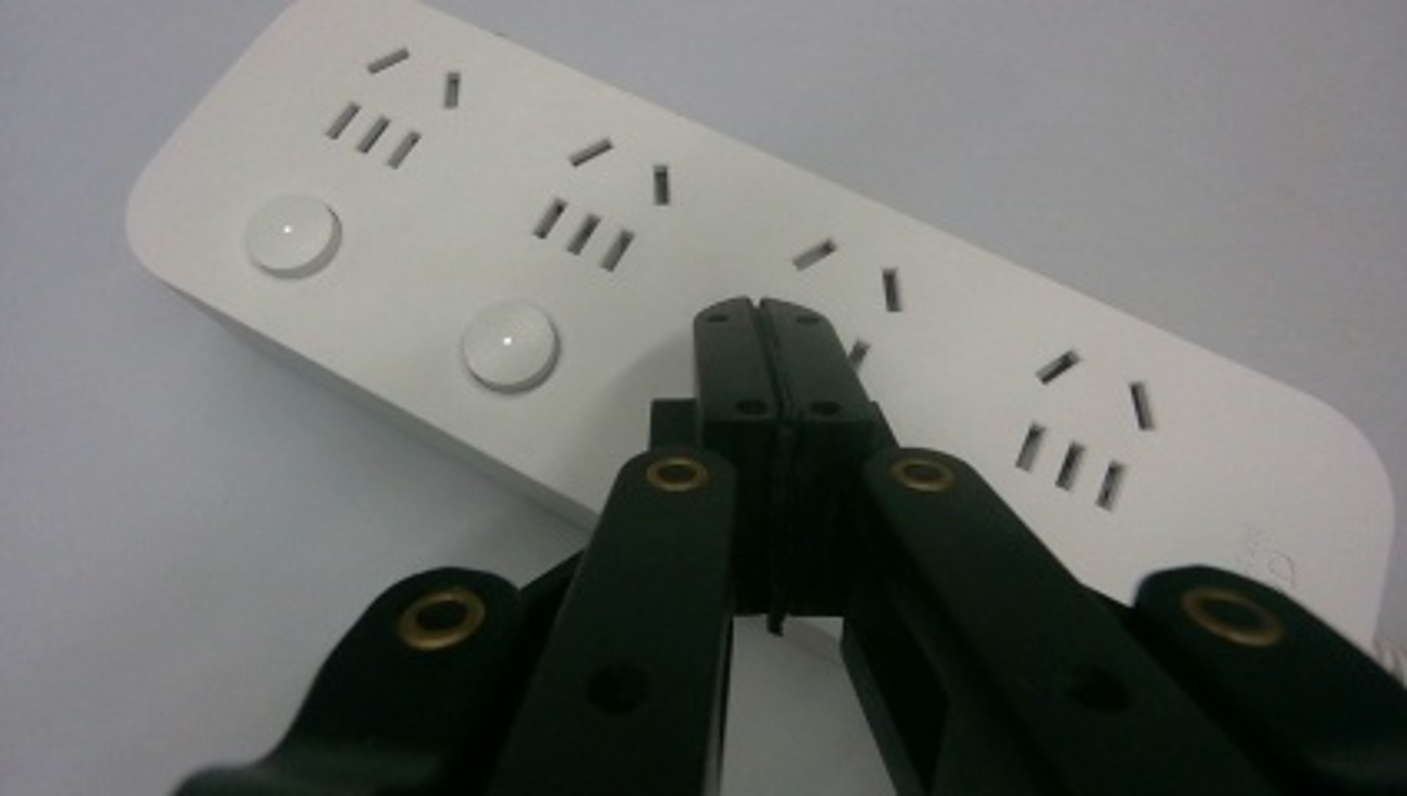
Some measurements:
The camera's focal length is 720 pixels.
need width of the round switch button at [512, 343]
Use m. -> 0.014 metres
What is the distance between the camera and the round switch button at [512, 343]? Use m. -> 0.111 metres
